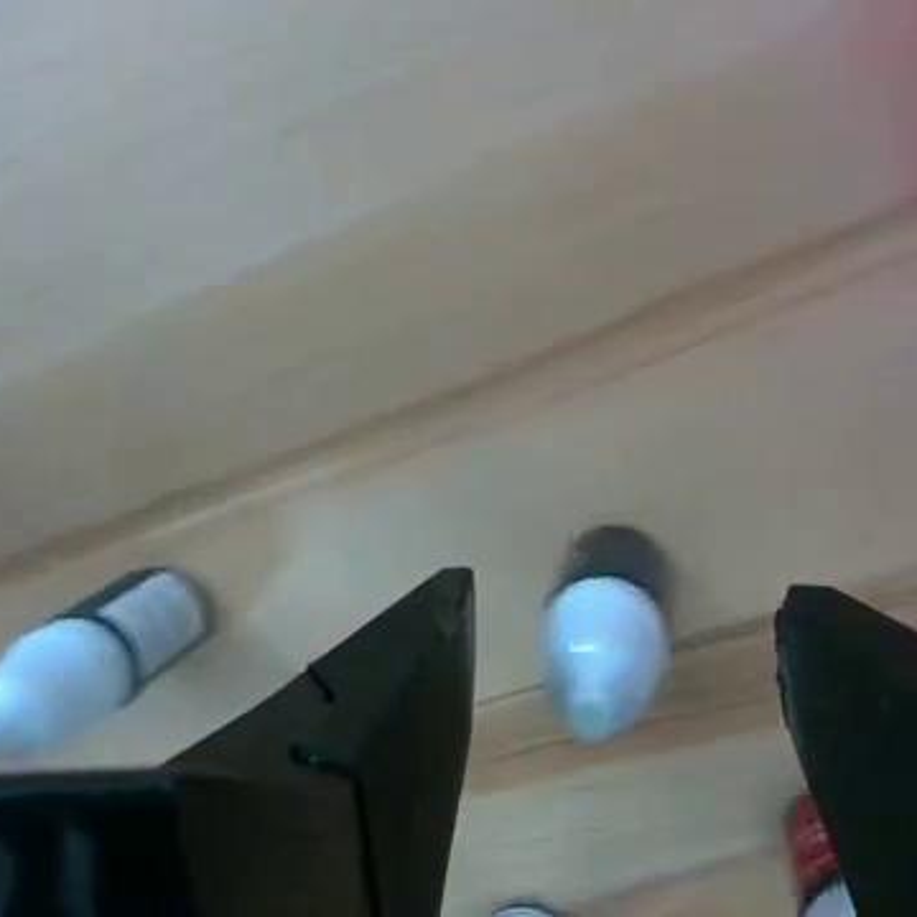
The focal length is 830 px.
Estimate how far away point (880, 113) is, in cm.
12.1
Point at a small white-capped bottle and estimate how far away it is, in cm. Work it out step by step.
Location: (75, 671)
Edge pixels: (41, 628), (97, 719)
Size in the image = √((97 - 41)² + (719 - 628)²) = 107 px
True size ≈ 1.7 cm
Depth = focal length · true size / size in the image = 830 · 1.7 / 107 = 13.2 cm
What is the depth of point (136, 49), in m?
0.13
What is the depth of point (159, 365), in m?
0.14
